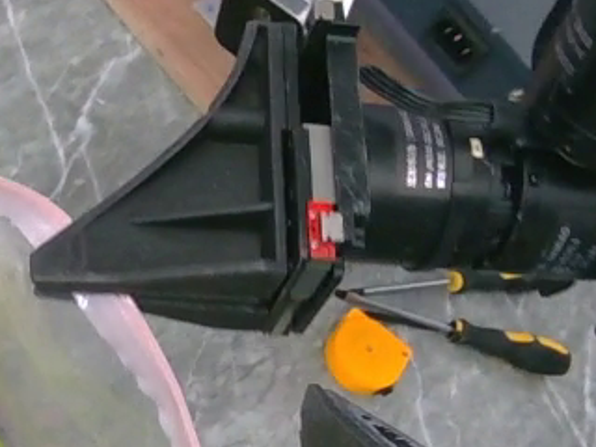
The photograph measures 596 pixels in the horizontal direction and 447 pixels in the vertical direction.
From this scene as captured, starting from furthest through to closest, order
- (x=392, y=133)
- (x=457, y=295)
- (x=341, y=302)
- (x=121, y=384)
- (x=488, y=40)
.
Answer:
(x=457, y=295) > (x=341, y=302) > (x=488, y=40) > (x=392, y=133) > (x=121, y=384)

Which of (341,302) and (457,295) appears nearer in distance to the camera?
(341,302)

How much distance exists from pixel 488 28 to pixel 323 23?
0.515 ft

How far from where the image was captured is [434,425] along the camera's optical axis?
24.73 inches

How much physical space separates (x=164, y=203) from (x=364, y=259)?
0.073m

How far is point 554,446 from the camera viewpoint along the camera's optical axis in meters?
0.673

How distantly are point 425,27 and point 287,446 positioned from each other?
28.6 centimetres

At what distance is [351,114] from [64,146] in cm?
38.8

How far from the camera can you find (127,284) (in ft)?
0.827

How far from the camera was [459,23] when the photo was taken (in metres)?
0.423

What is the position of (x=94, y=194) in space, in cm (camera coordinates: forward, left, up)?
(59.4, 15.3, 2.3)

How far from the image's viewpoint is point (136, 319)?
0.253m

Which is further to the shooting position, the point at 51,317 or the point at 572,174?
the point at 572,174

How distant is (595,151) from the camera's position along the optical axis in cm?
27.0

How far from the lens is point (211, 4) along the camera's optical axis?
2.473 ft

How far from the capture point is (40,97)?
619 millimetres

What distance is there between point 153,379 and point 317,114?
0.109 metres

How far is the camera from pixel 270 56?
0.948 feet

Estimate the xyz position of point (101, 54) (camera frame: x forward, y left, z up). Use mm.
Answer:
(674, 165, 142)

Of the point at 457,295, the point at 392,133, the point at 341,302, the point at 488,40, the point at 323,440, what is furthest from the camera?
the point at 457,295

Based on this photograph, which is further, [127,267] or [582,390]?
[582,390]

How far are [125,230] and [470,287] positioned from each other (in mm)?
496

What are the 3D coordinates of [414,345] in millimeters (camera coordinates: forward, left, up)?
(661, -88, -97)
